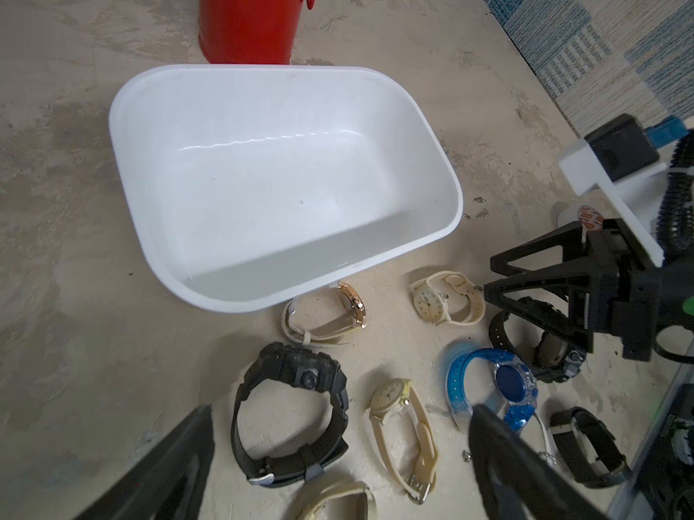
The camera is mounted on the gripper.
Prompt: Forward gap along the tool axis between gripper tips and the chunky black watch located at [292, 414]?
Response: 7.0 cm forward.

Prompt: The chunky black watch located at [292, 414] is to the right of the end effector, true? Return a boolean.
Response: False

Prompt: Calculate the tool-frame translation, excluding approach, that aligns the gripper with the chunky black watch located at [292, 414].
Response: 3.5 cm left, then 9.7 cm down.

